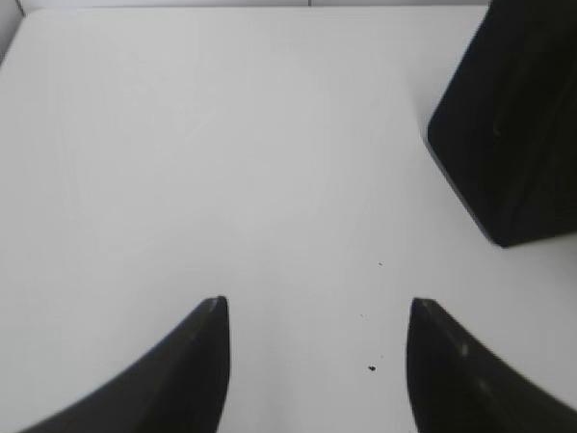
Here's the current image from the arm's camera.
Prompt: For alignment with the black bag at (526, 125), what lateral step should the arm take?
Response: 6.4 in right to line up with the black bag at (526, 125).

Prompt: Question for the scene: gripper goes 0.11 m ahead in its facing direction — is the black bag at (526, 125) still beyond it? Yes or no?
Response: yes

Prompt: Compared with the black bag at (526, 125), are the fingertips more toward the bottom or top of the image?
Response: The fingertips are nearer the bottom of the image than the black bag at (526, 125).

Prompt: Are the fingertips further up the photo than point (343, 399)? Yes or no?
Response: Yes.

